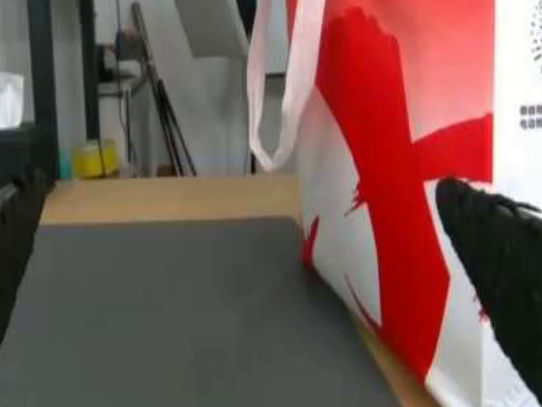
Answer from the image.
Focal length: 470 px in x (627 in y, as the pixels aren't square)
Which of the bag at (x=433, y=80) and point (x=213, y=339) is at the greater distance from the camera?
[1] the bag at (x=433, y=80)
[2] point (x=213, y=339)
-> [2]
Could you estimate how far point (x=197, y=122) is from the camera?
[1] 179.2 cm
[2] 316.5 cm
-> [2]
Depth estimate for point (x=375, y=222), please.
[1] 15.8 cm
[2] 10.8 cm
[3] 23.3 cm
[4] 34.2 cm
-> [4]
